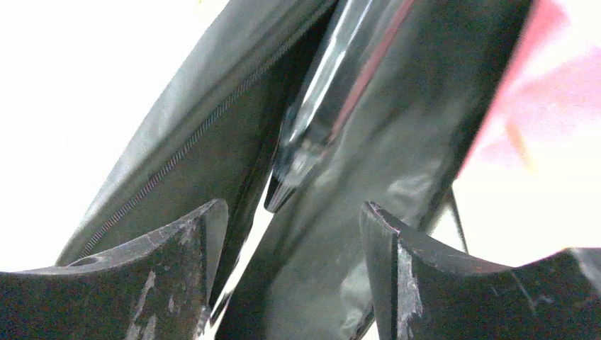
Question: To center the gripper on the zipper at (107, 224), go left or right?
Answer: My answer: left.

